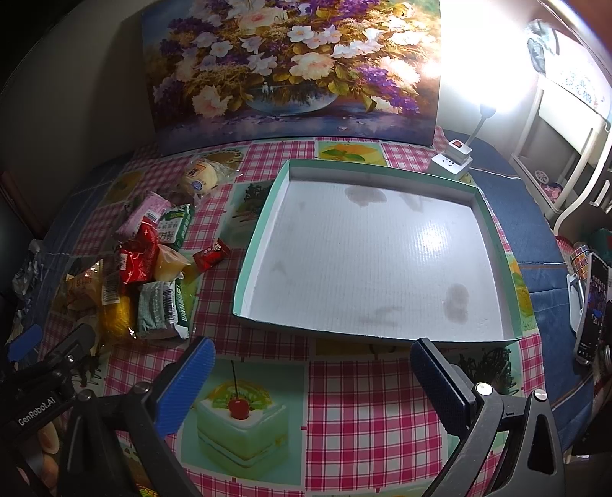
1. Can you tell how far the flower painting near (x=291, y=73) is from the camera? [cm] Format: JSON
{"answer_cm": 31.0}
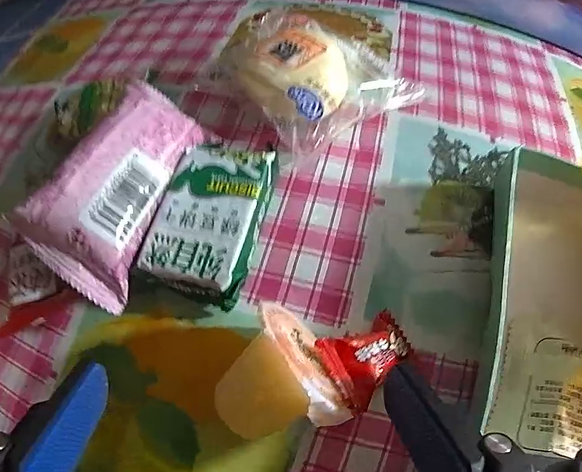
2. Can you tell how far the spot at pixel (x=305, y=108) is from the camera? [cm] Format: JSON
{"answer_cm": 16.0}
